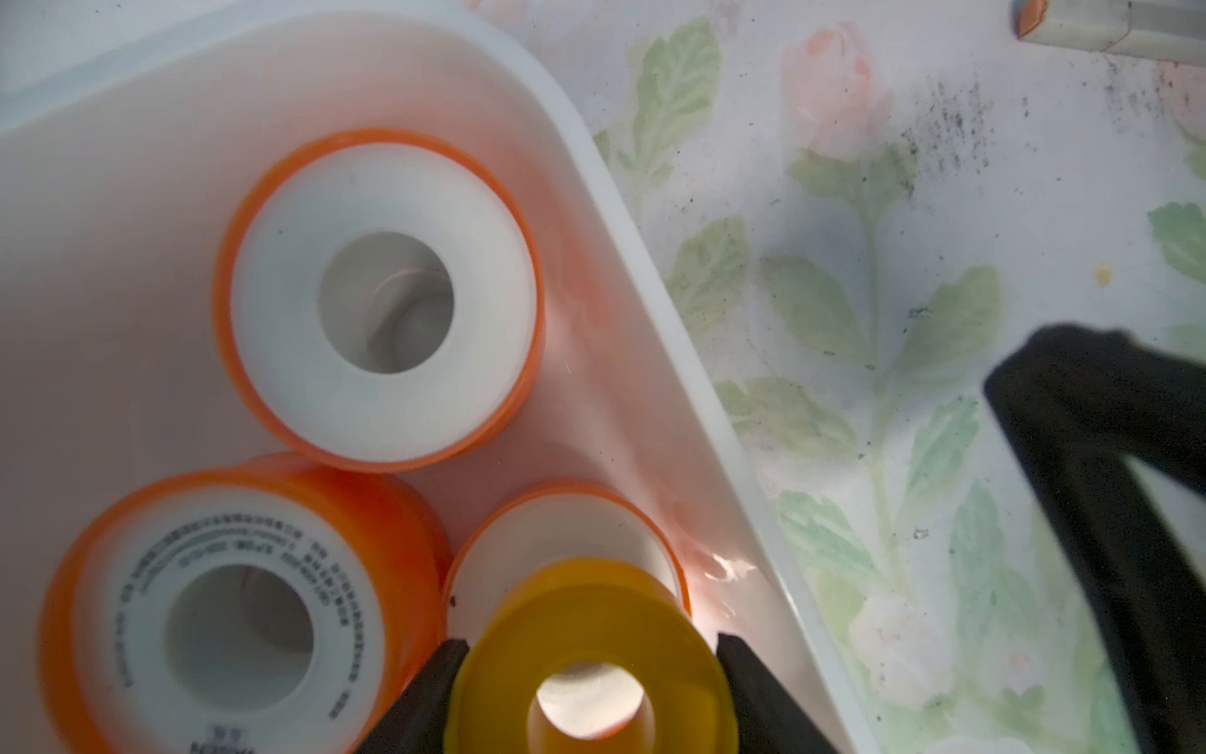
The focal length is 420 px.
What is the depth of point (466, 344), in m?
0.092
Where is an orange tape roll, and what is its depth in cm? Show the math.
Pixel: (379, 234)
Edges: (212, 306), (543, 294)
Size in the image = √((543 − 212)² + (306 − 294)²) = 331 px
Real size ≈ 6.9 cm
Depth = focal length × real size ÷ size in the image = 420 × 6.9 ÷ 331 = 8.8 cm
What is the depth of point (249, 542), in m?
0.087
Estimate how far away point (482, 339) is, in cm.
9.3
